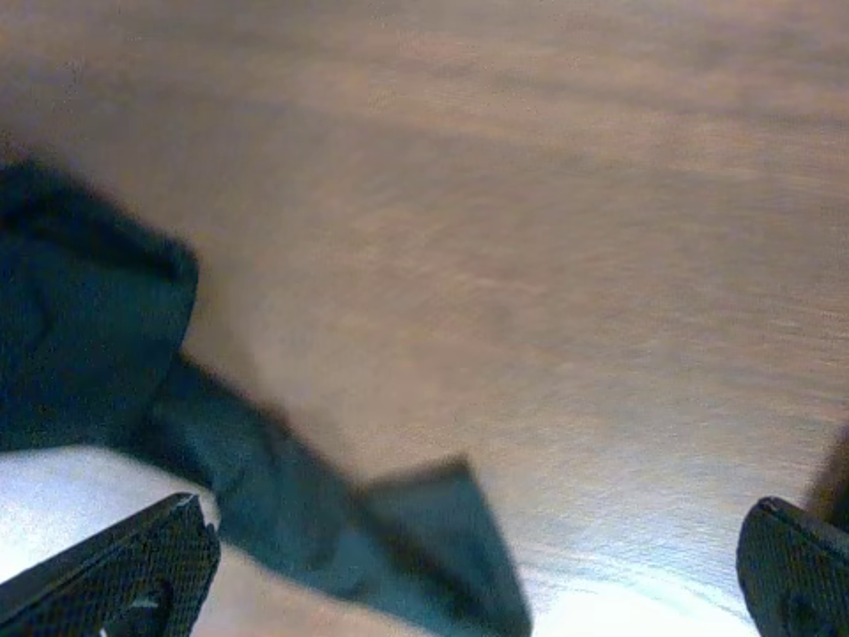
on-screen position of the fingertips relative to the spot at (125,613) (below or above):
Above.
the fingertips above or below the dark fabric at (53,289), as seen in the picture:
Below.
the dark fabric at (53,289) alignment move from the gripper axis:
Left 26.7 cm, down 6.2 cm.
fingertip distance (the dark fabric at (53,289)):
37.7 cm.
